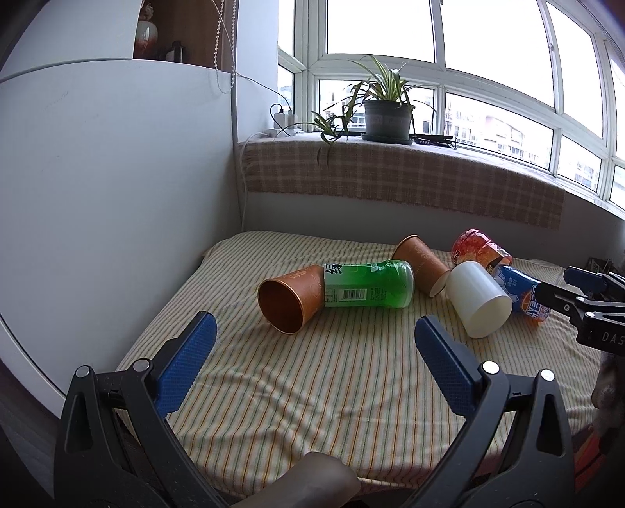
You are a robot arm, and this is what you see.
**The surface at column 287, row 70 — depth? A rough figure will do.**
90 cm

**Could you tell me how far apart the surface at column 240, row 294 and the surface at column 201, row 248 really are? A rough figure will do.**
22 cm

**Measure how far the surface at column 174, row 328 and the surface at column 479, row 208 are from each other. A rough figure will do.**
66 cm

**Depth-wise, which is further back, the surface at column 201, row 248 or the surface at column 174, row 328?**
The surface at column 201, row 248

